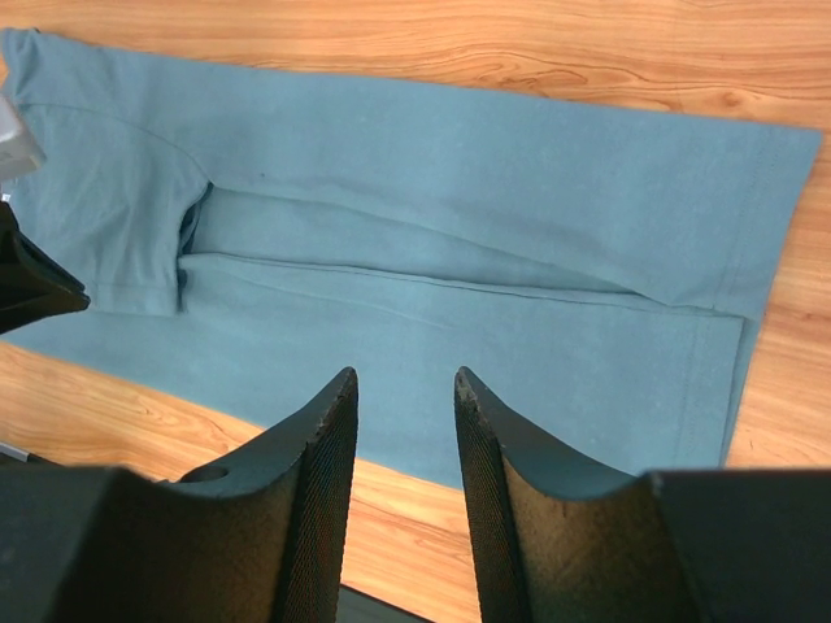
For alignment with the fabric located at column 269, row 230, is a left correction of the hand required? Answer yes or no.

yes

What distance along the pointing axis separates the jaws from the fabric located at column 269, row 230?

8.5 inches

